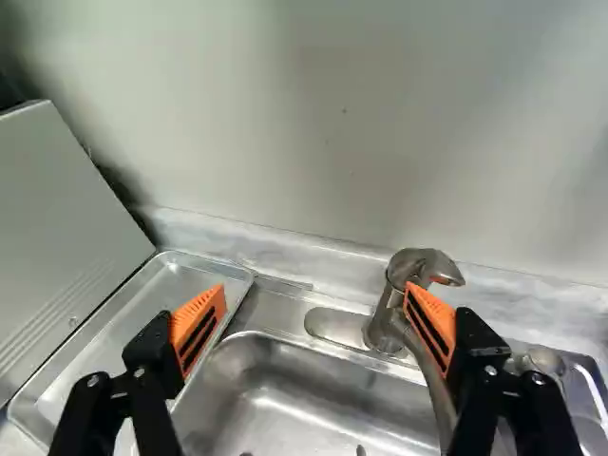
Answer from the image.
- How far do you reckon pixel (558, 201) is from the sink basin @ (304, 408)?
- 507 mm
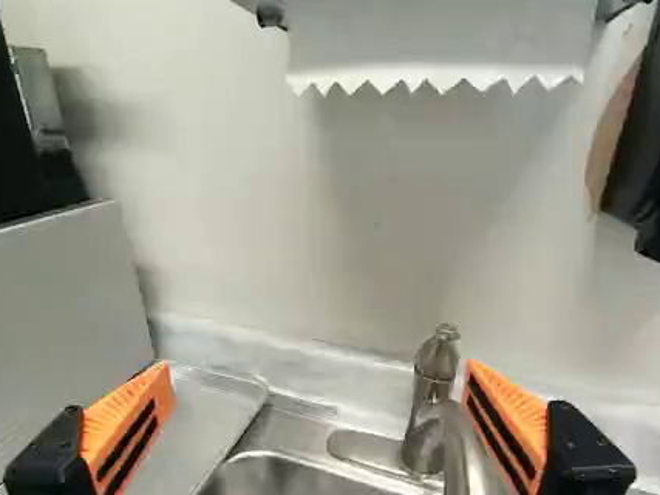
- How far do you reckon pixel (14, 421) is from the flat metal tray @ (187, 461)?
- 209 mm
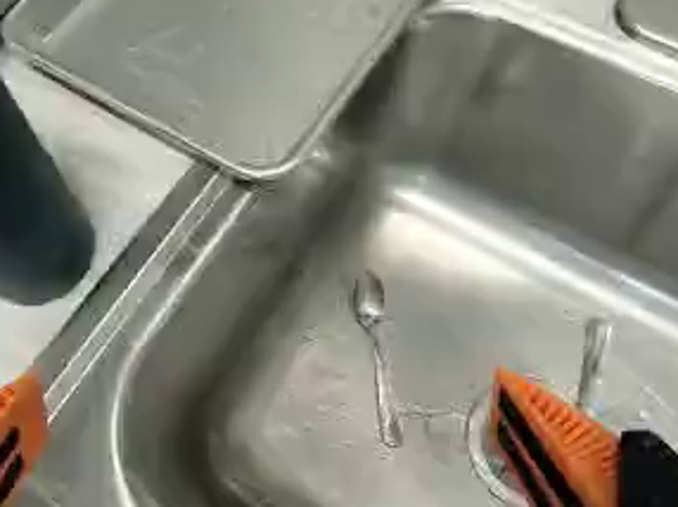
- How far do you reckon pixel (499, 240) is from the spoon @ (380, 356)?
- 153 mm
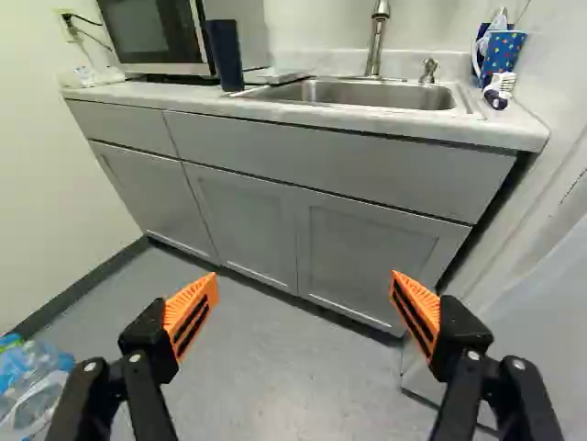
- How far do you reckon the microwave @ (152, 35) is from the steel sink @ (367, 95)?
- 745 mm
